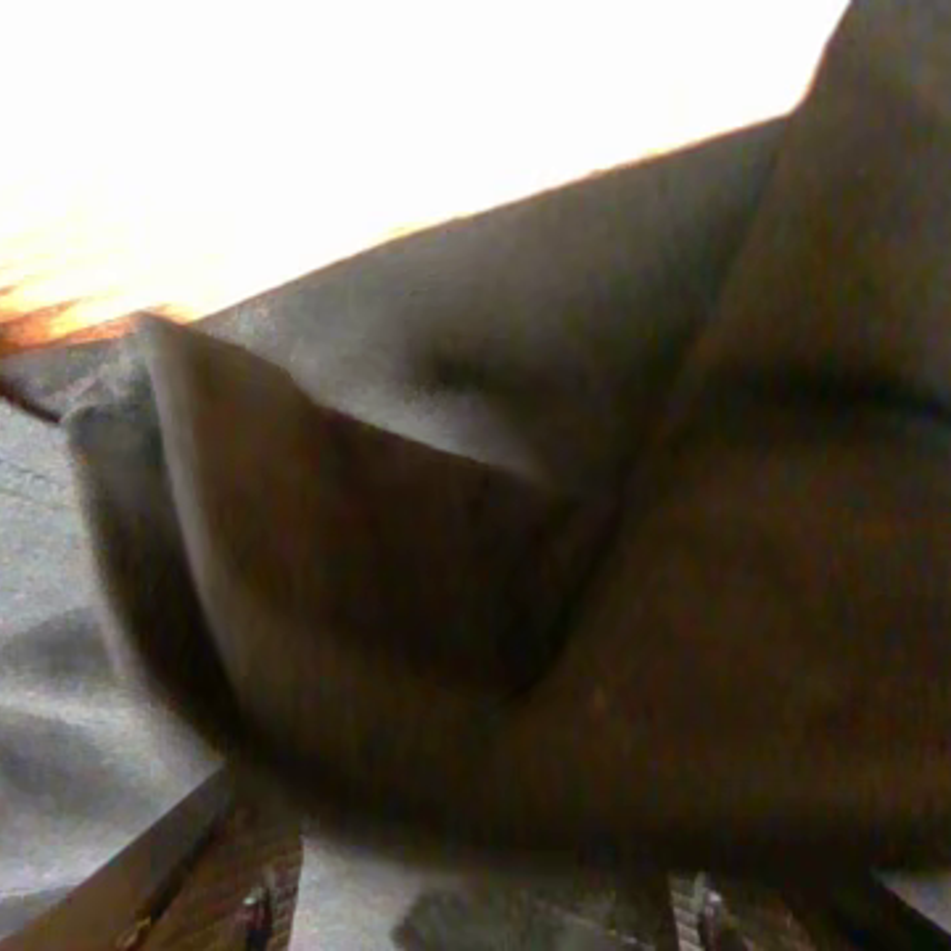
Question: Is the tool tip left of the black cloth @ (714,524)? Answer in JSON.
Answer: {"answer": true}

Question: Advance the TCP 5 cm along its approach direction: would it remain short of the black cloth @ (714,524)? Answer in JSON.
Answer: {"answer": false}

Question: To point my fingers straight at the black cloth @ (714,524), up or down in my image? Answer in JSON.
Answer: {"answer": "up"}

